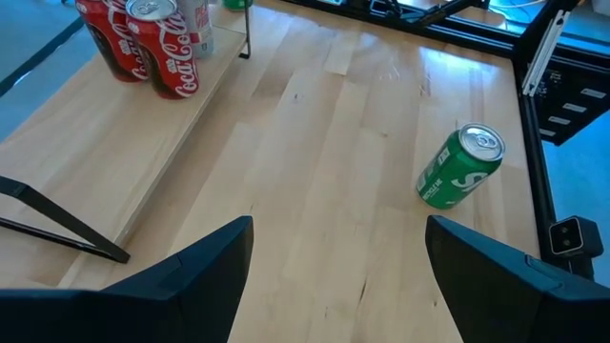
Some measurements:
The green can at [467, 160] is roughly 2.4 in across.
The distance from the green can at [467, 160] to the red can at [155, 18] is 15.1 in.
From one end to the other, the green can at [467, 160] is roughly 5.0 in.
The distance between the lens and the red can at [155, 18] is 13.4 in.
